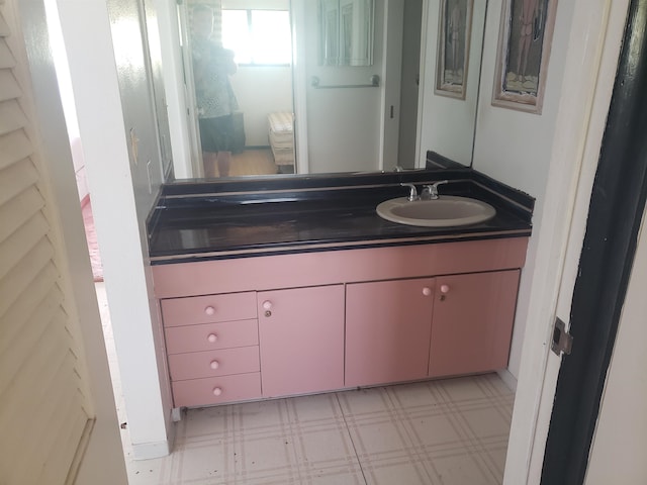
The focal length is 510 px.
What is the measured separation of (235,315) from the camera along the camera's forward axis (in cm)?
192

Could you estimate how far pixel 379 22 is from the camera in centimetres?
223

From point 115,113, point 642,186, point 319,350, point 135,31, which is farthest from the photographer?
point 319,350

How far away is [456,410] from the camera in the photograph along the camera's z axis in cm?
214

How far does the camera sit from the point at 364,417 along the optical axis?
2.09m

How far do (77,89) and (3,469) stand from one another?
1193 millimetres

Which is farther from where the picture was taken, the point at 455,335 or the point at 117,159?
the point at 455,335

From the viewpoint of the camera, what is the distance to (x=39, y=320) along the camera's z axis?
0.61 meters

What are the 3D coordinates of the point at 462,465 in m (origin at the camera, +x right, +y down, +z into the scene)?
(0.51, 0.81, 1.86)

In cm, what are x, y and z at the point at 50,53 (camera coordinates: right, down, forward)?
(-37, -26, 70)

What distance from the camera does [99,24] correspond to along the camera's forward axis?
54.0 inches

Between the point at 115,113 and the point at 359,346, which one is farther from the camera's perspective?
the point at 359,346

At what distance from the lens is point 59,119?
71 centimetres

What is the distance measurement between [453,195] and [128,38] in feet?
5.04

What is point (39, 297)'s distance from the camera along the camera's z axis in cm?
62

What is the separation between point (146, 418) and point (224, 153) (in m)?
1.09

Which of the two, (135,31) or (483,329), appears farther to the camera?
(483,329)

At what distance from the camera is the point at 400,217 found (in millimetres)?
2020

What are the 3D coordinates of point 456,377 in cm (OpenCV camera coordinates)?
(61, 62, 234)

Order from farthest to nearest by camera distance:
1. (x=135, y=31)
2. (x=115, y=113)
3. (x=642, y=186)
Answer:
(x=135, y=31), (x=115, y=113), (x=642, y=186)

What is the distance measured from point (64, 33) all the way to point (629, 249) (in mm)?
1429

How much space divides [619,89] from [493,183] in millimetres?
1559

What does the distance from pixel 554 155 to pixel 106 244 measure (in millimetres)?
1306
